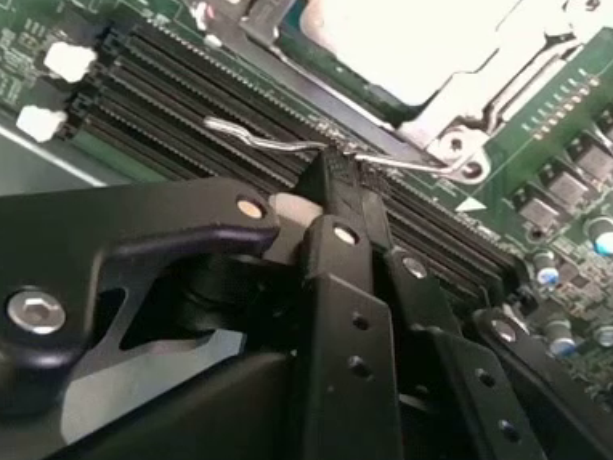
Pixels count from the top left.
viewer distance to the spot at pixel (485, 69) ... 157 mm
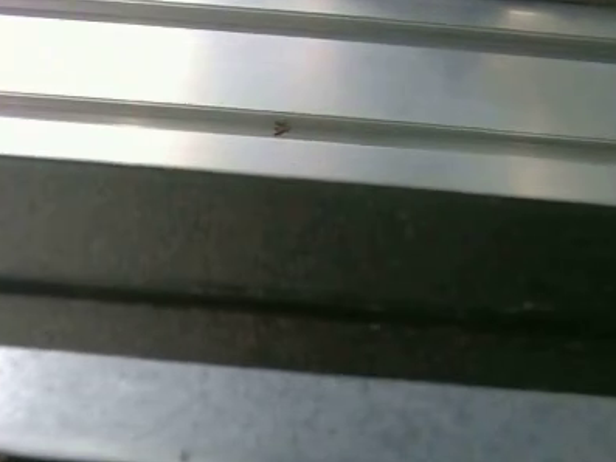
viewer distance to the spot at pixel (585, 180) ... 231 mm
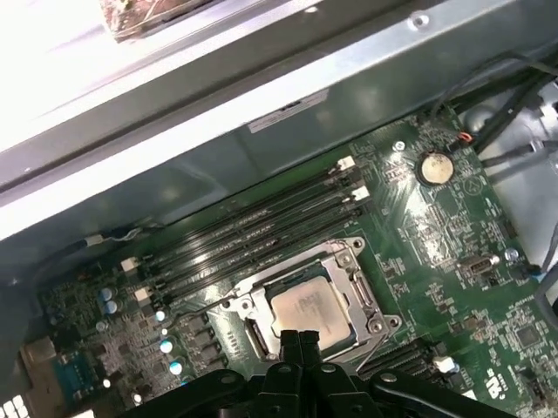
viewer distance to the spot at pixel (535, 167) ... 238 mm
